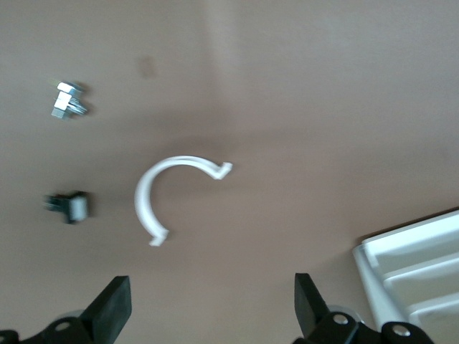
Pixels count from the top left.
Operator: Euclidean distance, fingertips → the white C-shaped clip @ (145, 193)? Reply in plain English.
Robot: Around 33.9 centimetres to the white C-shaped clip @ (145, 193).
Operator: how should u move the fingers to reach the bolt @ (68, 100) (side, height, depth)
Reply in plain English.
Robot: You'd move 23.9 centimetres left, 15.3 centimetres up and 27.0 centimetres forward.
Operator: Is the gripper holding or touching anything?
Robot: No, the gripper's fingers are open and not holding or touching anything.
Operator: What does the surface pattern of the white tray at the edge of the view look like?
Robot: Raised parallel ridges
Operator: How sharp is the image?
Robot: The image is somewhat soft and blurry, with little fine detail.
